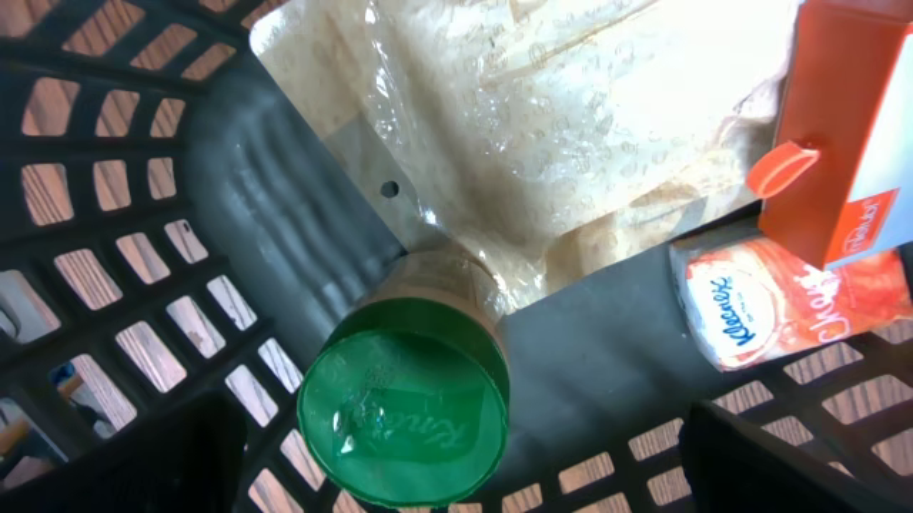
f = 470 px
Measured along the approach axis, the fingertips are short of the orange carton at pixel (x=832, y=178) by 6.1cm.
Measured in the wrist cam image, the orange carton at pixel (x=832, y=178)'s vertical distance from the end effector's aim line is 3.4cm up.
The approach-axis offset between the TCP and the orange packet is 7.8cm.
To reach the green lid, the hand has to go left.
From the hand's current position, the orange packet is to the right.
Ignoring sideways offset, the green lid is ahead of the fingertips along the gripper's axis by 3.7cm.
